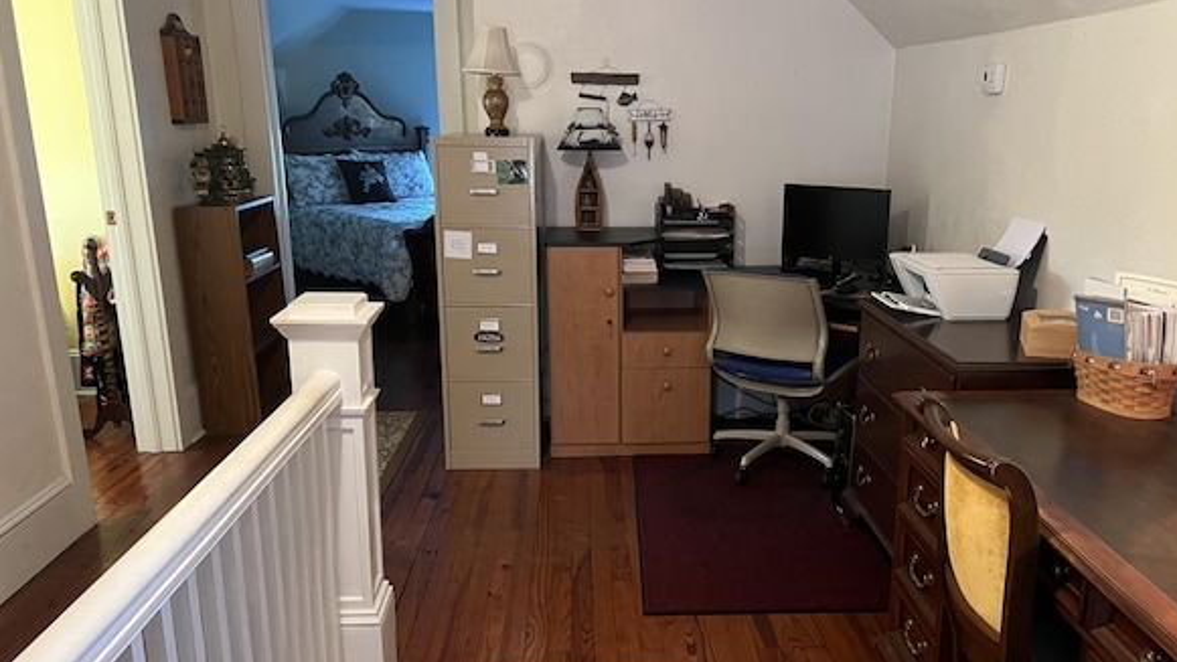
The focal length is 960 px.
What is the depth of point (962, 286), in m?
2.77
